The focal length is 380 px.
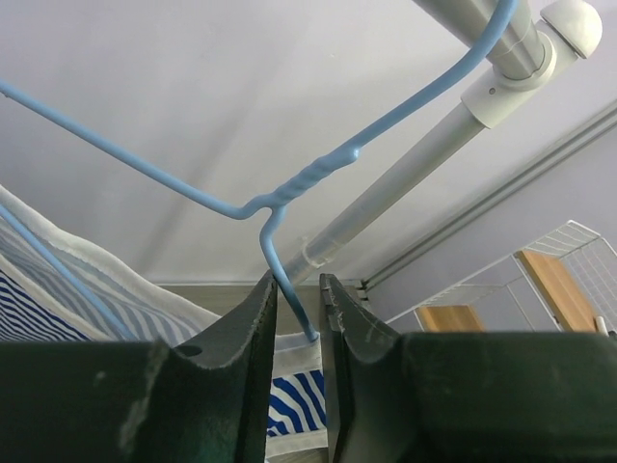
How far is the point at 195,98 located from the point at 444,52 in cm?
27.6

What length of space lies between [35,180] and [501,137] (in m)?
0.652

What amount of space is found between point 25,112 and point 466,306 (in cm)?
69.4

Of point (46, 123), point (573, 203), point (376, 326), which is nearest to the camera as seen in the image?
point (376, 326)

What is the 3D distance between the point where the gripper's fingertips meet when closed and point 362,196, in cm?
13.2

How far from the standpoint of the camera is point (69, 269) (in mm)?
195

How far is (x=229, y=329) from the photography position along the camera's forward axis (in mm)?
90

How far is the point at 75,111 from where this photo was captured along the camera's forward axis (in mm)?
328

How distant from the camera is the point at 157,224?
0.504 m

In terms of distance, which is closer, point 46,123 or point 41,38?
point 41,38

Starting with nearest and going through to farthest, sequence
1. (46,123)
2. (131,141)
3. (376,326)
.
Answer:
(376,326)
(46,123)
(131,141)

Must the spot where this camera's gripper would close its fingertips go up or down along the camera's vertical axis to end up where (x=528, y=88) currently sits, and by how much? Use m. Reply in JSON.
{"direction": "up", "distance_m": 0.090}

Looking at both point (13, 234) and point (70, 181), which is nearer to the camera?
point (13, 234)

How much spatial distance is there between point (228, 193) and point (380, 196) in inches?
11.49

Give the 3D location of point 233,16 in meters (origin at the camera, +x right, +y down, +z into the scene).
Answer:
(-0.062, -0.177, 0.307)

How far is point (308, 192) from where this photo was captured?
0.565 metres

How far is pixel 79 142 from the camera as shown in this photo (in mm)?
356

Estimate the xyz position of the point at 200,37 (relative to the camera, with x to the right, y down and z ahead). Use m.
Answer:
(-0.091, -0.163, 0.312)

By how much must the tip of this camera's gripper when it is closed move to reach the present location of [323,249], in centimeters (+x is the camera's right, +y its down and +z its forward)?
(1.4, -0.6, 14.6)

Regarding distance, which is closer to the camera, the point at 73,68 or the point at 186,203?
the point at 73,68

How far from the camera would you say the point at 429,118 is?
1.672ft

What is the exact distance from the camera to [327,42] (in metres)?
0.358

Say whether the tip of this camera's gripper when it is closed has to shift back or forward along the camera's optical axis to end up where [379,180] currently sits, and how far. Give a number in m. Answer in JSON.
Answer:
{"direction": "forward", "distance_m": 0.106}

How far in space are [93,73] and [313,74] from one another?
20.0cm

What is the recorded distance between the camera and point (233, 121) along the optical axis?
1.315 feet

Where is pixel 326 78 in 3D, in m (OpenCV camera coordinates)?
(0.018, -0.161, 0.393)

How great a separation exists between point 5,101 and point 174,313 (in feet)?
0.836
